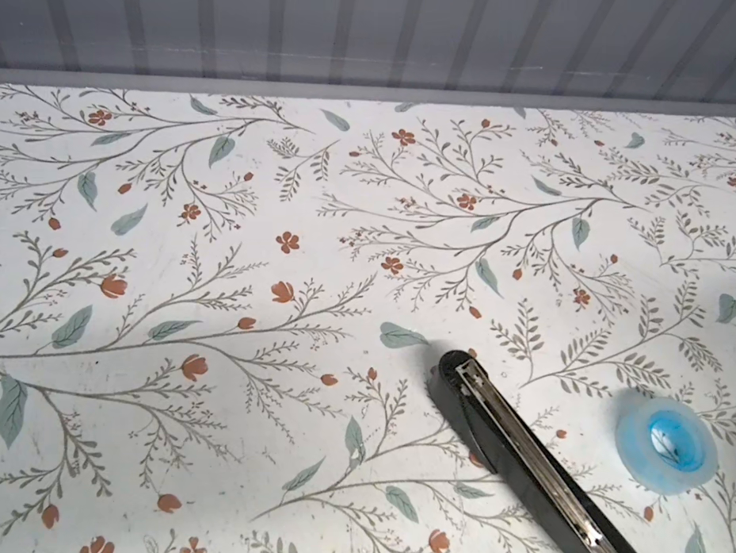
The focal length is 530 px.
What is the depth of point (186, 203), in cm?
37.6
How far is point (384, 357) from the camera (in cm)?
33.8
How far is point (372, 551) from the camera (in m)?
0.28
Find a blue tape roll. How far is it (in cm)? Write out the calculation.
Position in the image: (669, 451)
Opposite edges: (629, 470), (704, 423)
Size in the image = sqrt((704 - 629)**2 + (470 - 423)**2) = 89 px
Physical size ~ 5.5 cm
Depth = focal length * physical size / size in the image = 530 * 5.5 / 89 = 32.8 cm
